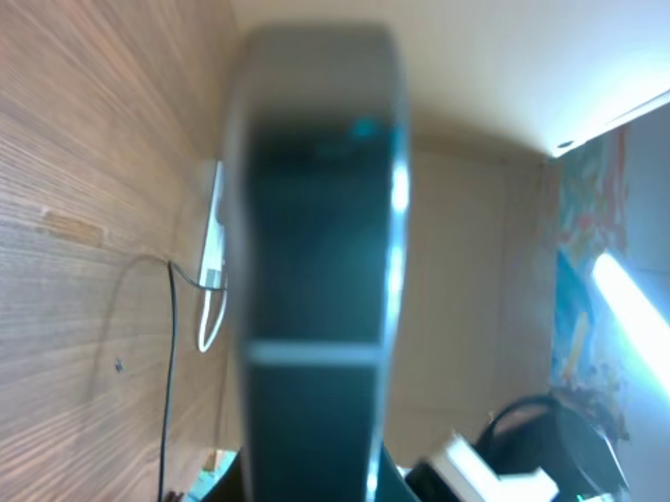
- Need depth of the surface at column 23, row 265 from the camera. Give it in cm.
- About 24.9 cm.
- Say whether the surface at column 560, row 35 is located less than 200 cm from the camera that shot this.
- yes
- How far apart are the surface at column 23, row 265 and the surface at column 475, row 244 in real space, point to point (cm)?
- Close to 99.7 cm.
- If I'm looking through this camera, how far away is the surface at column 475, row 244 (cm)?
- It's 110.2 cm away.
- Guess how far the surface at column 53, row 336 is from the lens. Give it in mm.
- Estimated at 291 mm.
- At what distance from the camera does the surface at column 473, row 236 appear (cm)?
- The surface at column 473, row 236 sits about 110.4 cm away.
